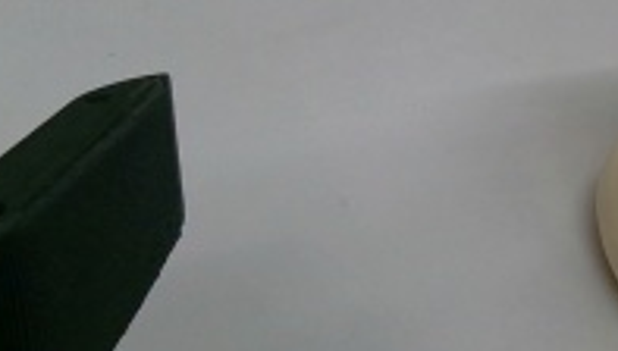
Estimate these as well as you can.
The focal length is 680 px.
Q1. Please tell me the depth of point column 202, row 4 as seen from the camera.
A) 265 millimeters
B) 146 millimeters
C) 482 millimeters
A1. A) 265 millimeters

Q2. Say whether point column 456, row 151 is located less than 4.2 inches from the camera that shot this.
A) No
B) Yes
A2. A) No

